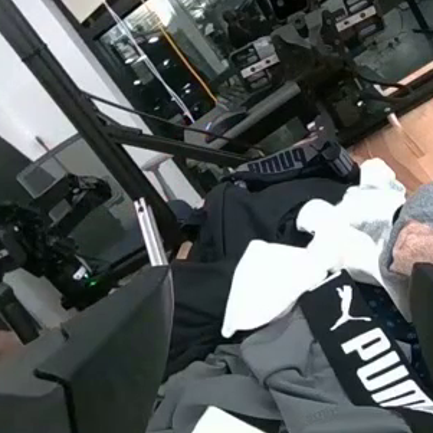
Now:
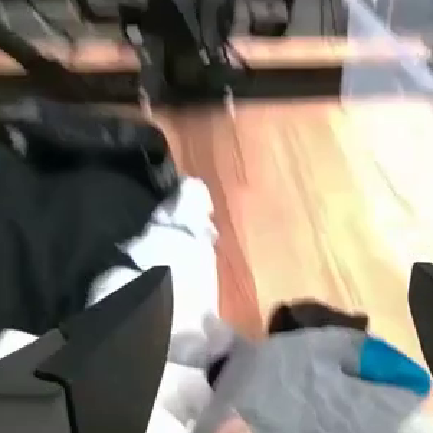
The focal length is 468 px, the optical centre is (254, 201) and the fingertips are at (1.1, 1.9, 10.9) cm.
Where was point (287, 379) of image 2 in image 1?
out of view
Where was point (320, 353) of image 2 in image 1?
out of view
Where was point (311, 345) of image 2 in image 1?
out of view
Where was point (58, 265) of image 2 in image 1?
[274, 210]
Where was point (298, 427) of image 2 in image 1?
out of view
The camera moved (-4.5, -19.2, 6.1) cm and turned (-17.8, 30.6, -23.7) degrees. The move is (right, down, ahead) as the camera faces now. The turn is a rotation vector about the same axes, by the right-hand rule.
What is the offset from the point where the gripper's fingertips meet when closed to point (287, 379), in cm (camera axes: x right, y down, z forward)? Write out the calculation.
Match in image 1: out of view, so can't triangulate
Depth by eye ~ 27.5 cm
Right of the camera = (x - centre x) * depth / focal length = (287 - 254) * 27.5 / 468 = 1.9 cm
Down from the camera = (y - centre y) * depth / focal length = (379 - 201) * 27.5 / 468 = 10.5 cm
From the fingertips = (right, down, depth) - fingertips = (1.9, 10.5, 27.5) - (1.1, 1.9, 10.9) = (0.8, 8.6, 16.6) cm
Between the fingers? no
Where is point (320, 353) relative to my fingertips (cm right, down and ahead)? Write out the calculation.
Match in image 1: out of view, so can't triangulate
Depth by eye ~ 29.8 cm
Right of the camera = (x - centre x) * depth / focal length = (320 - 254) * 29.8 / 468 = 4.2 cm
Down from the camera = (y - centre y) * depth / focal length = (353 - 201) * 29.8 / 468 = 9.7 cm
From the fingertips = (right, down, depth) - fingertips = (4.2, 9.7, 29.8) - (1.1, 1.9, 10.9) = (3.1, 7.8, 18.9) cm
Between the fingers? no
